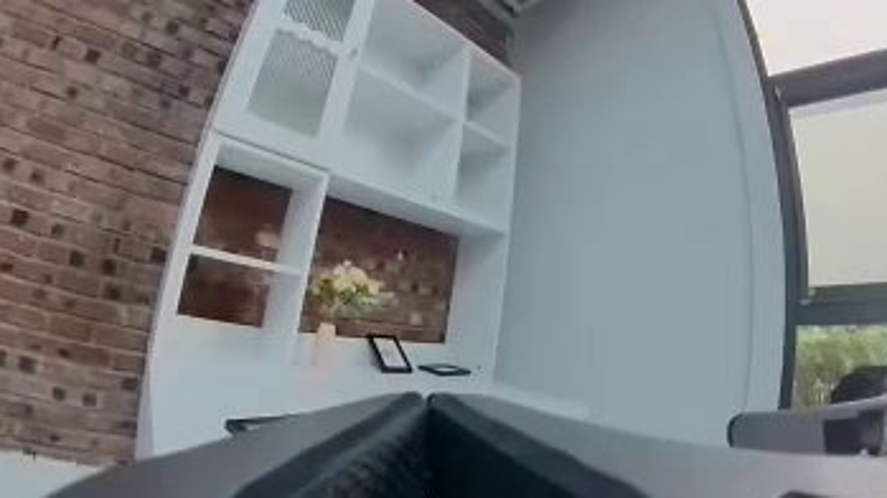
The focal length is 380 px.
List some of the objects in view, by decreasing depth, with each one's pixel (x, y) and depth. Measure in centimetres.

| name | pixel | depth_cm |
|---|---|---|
| black picture frame | [390, 356] | 112.9 |
| white counter | [214, 377] | 66.4 |

